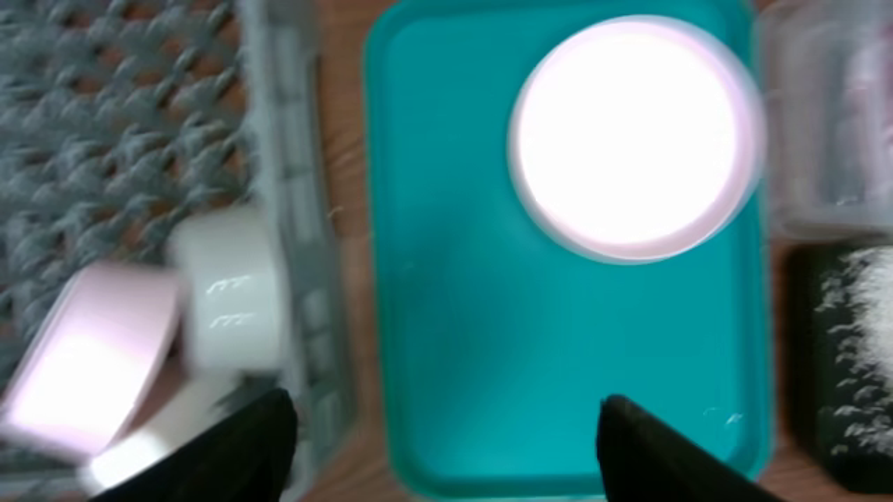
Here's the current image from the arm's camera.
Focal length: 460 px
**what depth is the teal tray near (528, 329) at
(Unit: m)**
0.37 m

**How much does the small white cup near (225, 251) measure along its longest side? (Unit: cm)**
10 cm

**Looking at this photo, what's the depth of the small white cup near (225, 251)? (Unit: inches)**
10 in

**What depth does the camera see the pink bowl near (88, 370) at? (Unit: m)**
0.23 m

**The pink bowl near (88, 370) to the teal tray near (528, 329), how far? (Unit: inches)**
11 in

